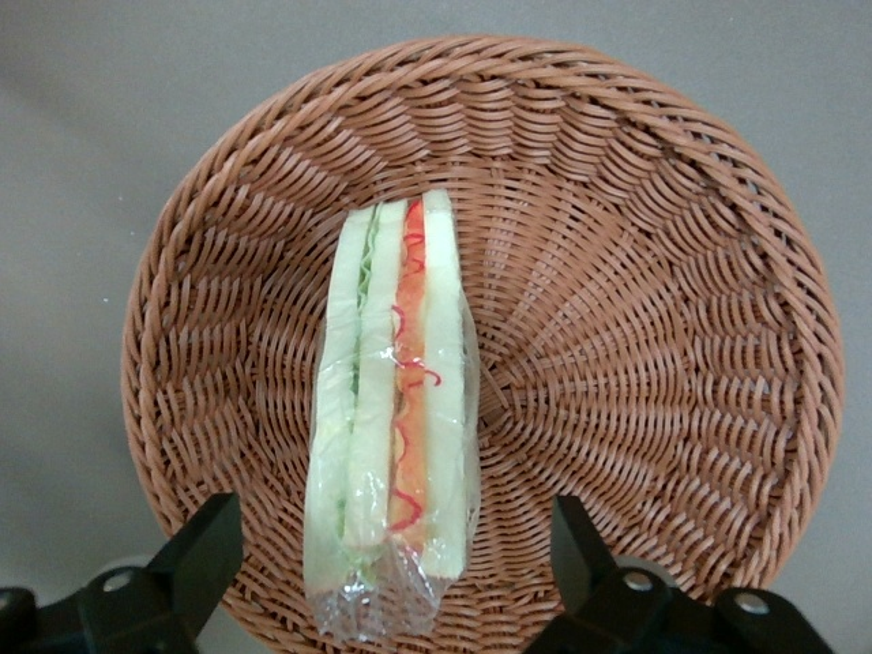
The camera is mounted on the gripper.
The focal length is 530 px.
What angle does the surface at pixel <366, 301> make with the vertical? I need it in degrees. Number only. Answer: 41
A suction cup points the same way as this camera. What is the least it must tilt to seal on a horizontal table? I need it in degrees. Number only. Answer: 12
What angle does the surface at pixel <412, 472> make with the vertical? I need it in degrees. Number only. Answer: 45
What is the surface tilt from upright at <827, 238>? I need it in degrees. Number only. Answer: 90
